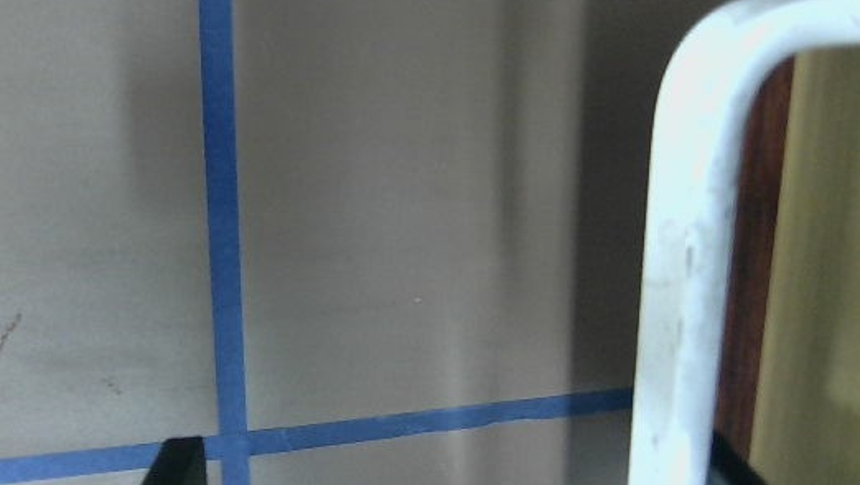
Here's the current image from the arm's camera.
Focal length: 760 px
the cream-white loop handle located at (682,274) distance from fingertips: 6.5 cm
